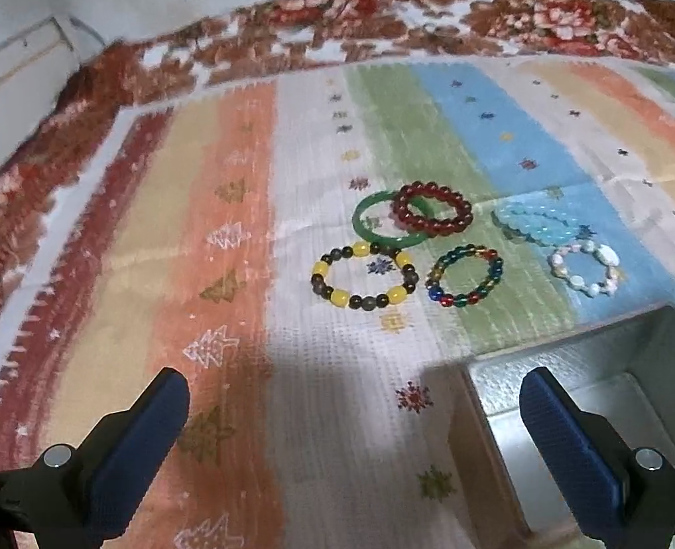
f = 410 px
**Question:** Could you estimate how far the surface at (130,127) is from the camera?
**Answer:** roughly 62.1 cm

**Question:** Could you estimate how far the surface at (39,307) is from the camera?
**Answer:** roughly 33.5 cm

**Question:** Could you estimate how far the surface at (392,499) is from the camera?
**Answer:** roughly 19.8 cm

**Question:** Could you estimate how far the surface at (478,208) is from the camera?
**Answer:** roughly 36.5 cm

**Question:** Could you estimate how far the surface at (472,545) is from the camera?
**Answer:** roughly 17.1 cm

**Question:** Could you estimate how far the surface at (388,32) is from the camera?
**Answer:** roughly 77.3 cm

